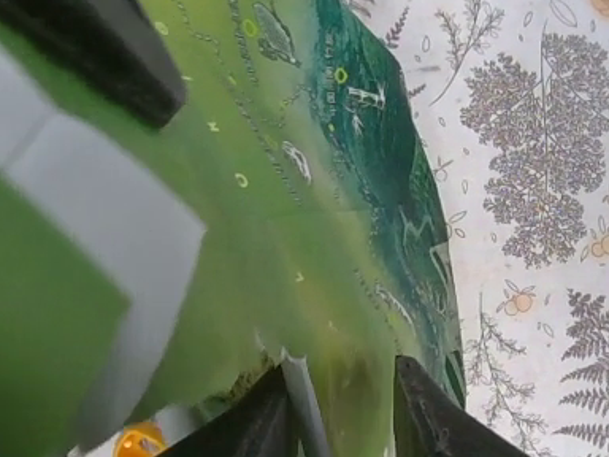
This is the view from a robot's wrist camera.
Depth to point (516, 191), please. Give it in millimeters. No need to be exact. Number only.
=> 347
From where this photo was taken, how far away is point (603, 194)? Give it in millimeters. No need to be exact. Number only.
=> 345
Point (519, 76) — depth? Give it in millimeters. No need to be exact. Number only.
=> 350
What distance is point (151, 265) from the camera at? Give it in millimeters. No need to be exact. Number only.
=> 67
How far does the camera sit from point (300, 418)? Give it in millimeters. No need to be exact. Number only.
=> 129
